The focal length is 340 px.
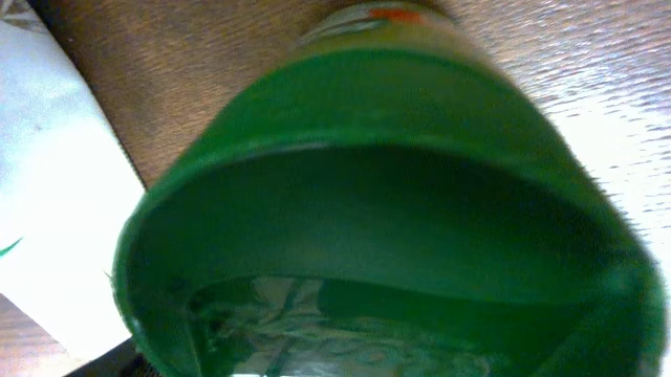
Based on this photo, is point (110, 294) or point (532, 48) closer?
point (532, 48)

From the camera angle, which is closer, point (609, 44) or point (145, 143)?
point (609, 44)

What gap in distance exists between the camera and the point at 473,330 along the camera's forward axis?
0.08 metres

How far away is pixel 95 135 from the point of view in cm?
12.3

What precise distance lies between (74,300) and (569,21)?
0.591 ft

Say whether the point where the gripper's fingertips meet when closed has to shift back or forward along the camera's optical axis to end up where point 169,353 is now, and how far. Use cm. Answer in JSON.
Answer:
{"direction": "back", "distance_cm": 2.8}

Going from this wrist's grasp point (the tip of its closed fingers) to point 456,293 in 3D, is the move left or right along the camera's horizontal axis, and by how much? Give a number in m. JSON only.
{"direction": "right", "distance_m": 0.031}

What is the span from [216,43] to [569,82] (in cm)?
10.8

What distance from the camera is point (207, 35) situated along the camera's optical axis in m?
0.11

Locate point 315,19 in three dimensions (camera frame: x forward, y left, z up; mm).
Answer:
(99, 5, 49)

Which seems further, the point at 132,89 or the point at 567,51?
the point at 132,89

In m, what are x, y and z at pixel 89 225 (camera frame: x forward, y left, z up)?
(0.122, 0.088, -0.014)

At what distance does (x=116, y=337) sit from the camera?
0.13 meters

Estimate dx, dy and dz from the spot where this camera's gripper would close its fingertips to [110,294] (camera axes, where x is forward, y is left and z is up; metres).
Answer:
(0.033, 0.084, -0.006)

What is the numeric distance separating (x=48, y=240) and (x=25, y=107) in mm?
44

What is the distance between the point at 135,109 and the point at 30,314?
8.1cm

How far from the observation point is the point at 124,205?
0.13 metres

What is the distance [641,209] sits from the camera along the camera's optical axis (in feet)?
0.39

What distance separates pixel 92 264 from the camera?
0.12m

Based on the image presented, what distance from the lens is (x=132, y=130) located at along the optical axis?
131 millimetres

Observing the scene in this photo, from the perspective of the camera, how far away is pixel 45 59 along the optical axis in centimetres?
10.6

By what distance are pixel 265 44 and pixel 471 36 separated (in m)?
0.06

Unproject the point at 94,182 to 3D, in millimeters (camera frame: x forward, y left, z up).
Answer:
(123, 87, 2)

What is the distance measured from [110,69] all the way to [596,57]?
15.3 centimetres

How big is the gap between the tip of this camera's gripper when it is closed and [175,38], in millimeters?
98
